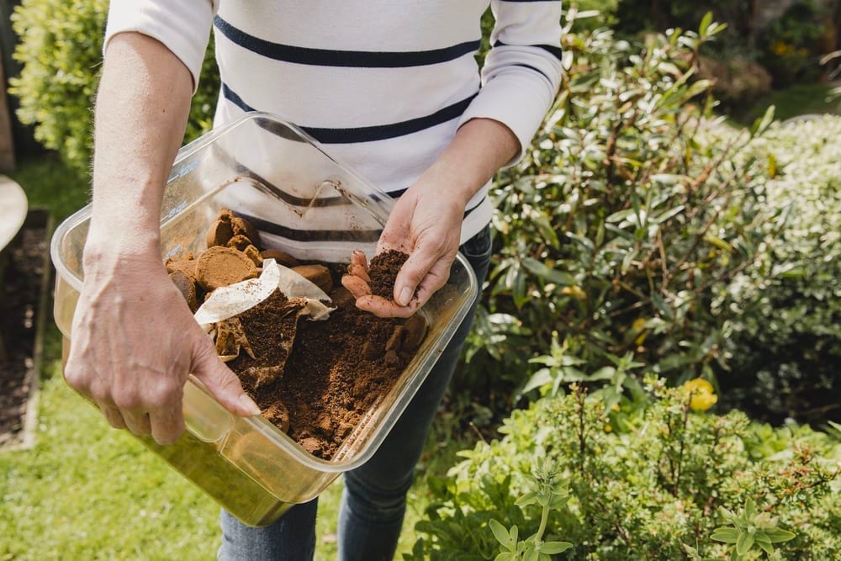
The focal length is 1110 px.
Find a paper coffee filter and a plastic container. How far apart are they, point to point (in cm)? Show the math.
Paper coffee filter: pixel (260, 293), depth ≈ 99.7 cm
Plastic container: pixel (287, 224), depth ≈ 112.8 cm
Difference across the image ≈ 6.9 cm
Depth difference = 112.8 − 99.7 = 13.1 cm
Distance = √(difference across the image² + depth difference²) = √(6.9² + 13.1²) = 14.8 cm
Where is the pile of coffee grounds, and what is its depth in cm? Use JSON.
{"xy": [316, 349], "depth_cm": 103.7}
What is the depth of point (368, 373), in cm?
102.1
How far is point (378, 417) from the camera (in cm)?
98.6
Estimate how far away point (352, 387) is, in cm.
101.3
